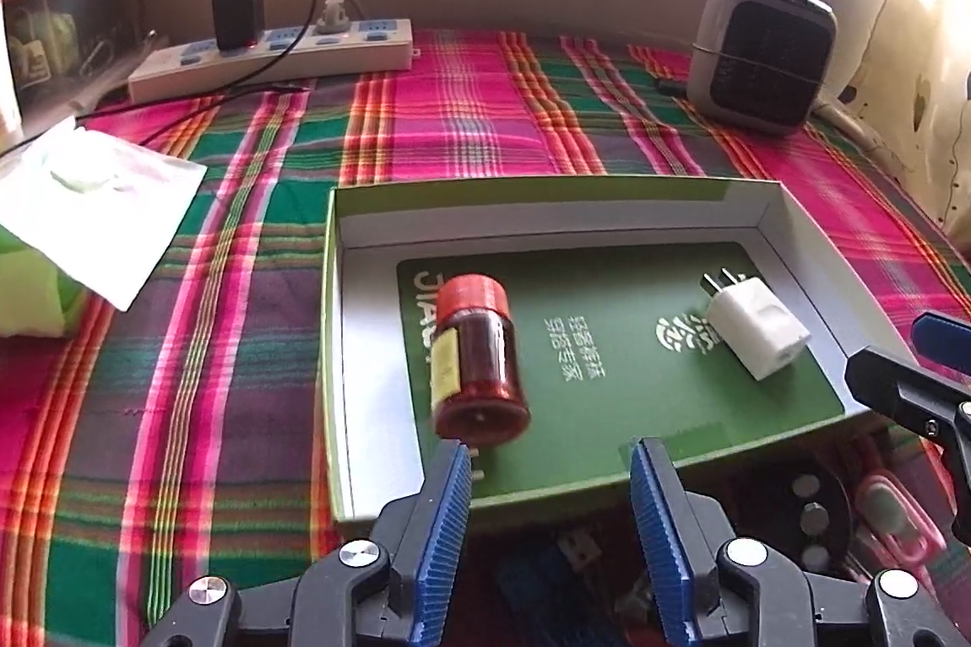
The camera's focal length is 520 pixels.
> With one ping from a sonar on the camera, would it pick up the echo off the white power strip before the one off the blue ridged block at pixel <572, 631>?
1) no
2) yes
1
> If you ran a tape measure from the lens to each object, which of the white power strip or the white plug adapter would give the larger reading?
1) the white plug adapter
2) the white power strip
2
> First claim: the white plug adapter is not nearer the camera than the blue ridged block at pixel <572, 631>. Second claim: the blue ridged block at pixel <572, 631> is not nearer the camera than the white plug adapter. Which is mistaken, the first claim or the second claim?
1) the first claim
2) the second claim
2
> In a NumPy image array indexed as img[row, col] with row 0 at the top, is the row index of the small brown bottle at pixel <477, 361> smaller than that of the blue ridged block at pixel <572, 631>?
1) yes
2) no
1
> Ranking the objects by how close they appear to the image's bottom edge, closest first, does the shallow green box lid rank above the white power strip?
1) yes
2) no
1
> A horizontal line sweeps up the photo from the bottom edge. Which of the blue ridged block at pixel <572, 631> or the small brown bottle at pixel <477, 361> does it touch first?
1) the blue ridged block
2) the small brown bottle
1
